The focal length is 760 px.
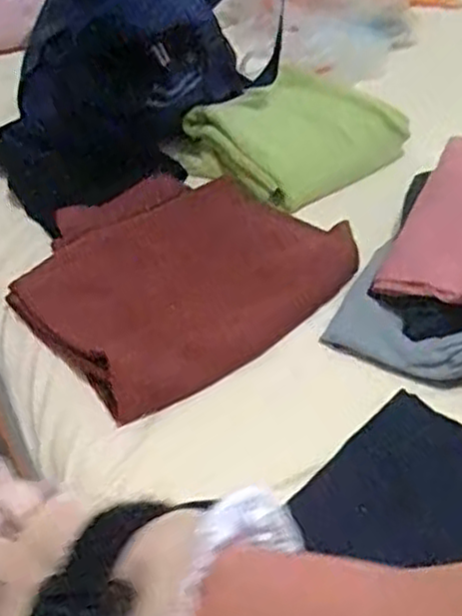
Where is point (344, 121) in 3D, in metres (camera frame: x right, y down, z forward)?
(0.138, -0.226, 0.916)

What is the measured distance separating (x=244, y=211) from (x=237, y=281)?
0.333 ft

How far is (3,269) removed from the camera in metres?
0.79

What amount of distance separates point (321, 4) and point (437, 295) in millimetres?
733

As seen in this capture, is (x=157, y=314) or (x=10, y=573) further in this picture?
(x=157, y=314)

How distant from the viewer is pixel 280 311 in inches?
28.51

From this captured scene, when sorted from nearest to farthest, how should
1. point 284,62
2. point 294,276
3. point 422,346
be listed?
point 422,346
point 294,276
point 284,62

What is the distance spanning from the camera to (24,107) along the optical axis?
911 millimetres

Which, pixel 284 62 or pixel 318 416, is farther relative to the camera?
pixel 284 62

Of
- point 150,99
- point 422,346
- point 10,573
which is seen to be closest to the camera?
point 10,573

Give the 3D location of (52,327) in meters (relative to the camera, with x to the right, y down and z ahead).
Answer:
(-0.162, 0.018, 0.689)

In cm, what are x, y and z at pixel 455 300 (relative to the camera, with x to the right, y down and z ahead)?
(19.1, -0.7, 65.6)

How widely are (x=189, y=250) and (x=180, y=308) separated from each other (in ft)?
0.26

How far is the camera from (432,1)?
4.145 ft

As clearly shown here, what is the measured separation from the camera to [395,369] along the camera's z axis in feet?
2.18

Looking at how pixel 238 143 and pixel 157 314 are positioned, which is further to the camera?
pixel 238 143

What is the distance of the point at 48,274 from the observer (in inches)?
28.96

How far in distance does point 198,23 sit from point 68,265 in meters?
0.29

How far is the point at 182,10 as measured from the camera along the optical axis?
2.506 feet

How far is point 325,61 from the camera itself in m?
1.01

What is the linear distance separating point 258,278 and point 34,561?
0.55 m

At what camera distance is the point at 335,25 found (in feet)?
3.52

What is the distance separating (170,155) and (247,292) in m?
0.23
